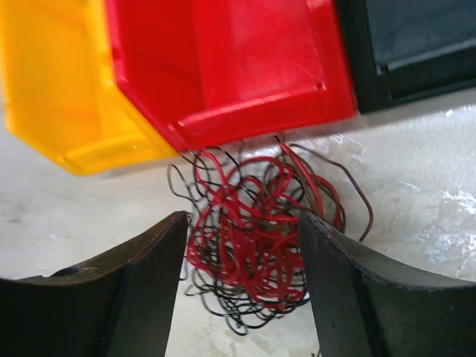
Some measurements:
Prompt: Fingertips to the yellow bin located at 67,108: how far? Use cm. Roughly is fine.
Response: Something like 20 centimeters.

